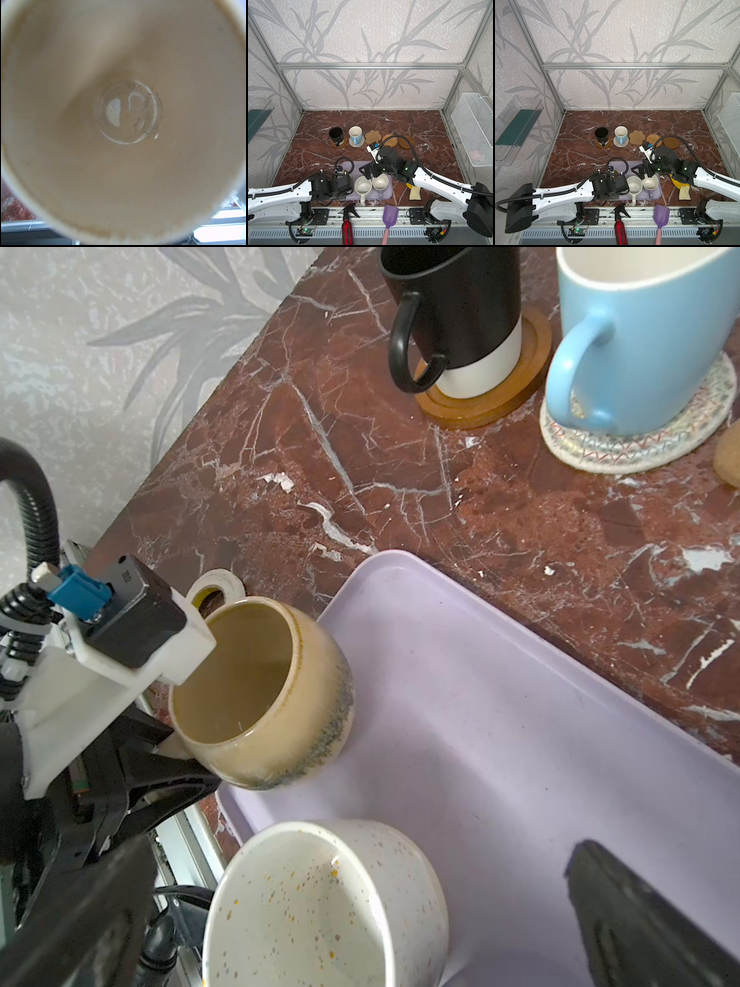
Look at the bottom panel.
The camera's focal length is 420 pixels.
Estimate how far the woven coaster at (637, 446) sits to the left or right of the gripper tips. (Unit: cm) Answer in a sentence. It's 18.1 cm to the right.
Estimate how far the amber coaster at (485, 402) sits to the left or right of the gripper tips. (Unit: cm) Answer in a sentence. It's 10.5 cm to the right.
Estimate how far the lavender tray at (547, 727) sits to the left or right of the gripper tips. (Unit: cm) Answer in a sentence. It's 11.1 cm to the right.
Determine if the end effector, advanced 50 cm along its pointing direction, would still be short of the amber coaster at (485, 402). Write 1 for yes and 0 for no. 0
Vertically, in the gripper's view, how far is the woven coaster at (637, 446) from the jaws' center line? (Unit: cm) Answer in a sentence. That's 6.1 cm up, gripper frame.
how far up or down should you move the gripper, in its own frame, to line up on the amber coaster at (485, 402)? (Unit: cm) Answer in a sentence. The amber coaster at (485, 402) is 8.3 cm up.
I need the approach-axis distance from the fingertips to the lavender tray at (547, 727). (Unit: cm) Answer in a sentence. I'd say 12.1 cm.
